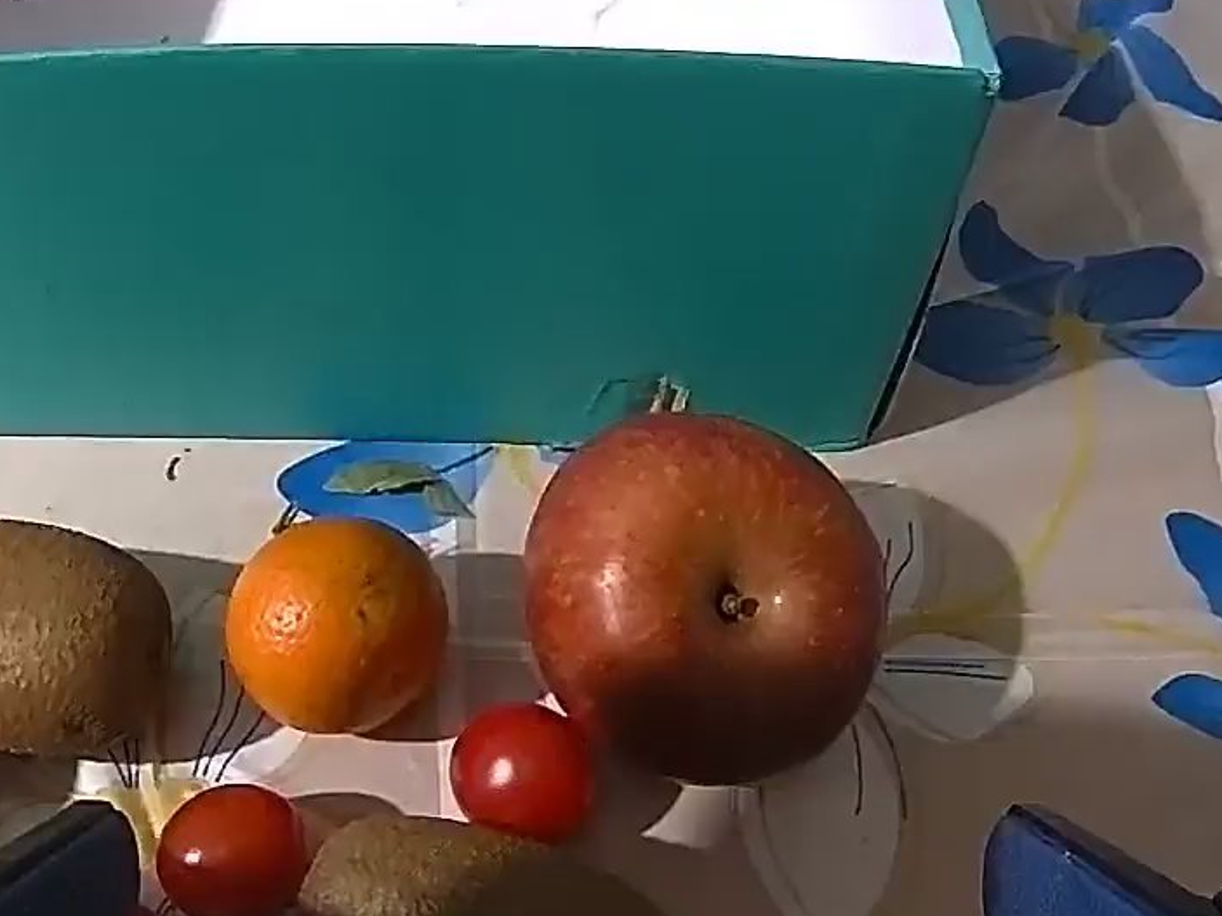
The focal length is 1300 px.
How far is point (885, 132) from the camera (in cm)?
21.9
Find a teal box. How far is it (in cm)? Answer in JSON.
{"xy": [322, 53], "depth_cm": 20.1}
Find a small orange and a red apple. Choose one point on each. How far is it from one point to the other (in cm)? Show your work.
Small orange: pixel (341, 624), depth ≈ 22.5 cm
Red apple: pixel (708, 577), depth ≈ 21.8 cm
Difference across the image ≈ 6.4 cm
Depth difference = 22.5 - 21.8 = 0.7 cm
Total distance = √(difference across the image² + depth difference²) = √(6.4² + 0.7²) = 6.4 cm
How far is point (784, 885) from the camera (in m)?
0.239
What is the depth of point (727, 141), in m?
0.220
